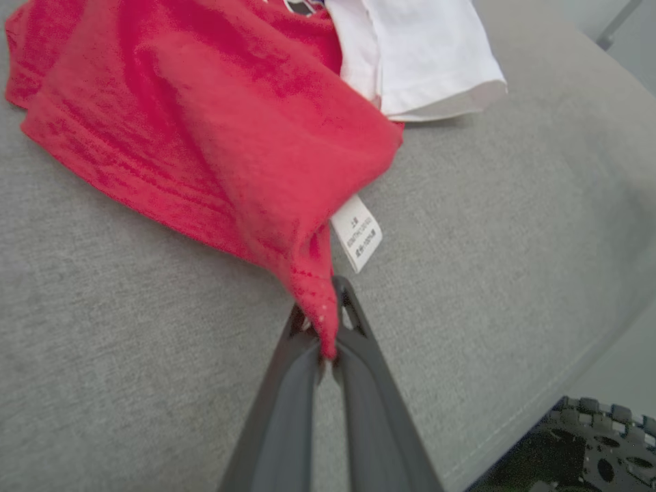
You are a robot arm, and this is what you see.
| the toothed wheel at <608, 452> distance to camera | 32.3 cm |
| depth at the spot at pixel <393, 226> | 18.1 cm |
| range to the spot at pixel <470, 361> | 16.1 cm |
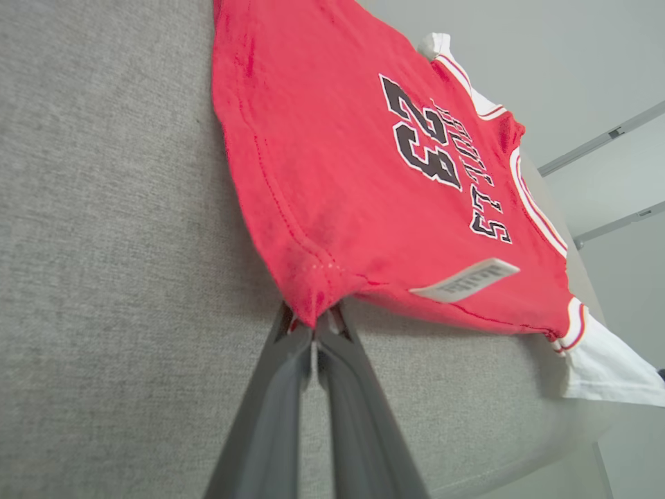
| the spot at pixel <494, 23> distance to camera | 74.1 cm |
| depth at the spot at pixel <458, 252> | 25.7 cm |
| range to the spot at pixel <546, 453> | 28.0 cm |
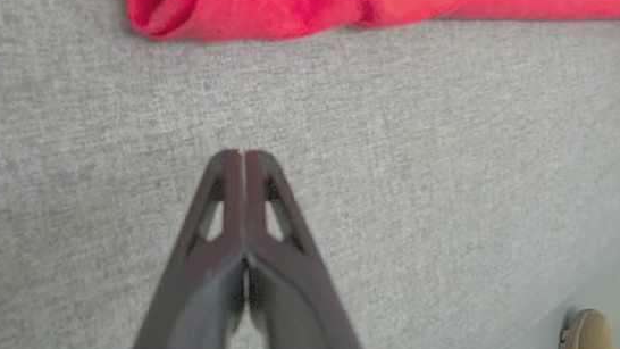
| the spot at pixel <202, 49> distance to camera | 13.4 cm |
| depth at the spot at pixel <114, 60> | 11.8 cm |
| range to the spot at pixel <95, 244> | 11.8 cm |
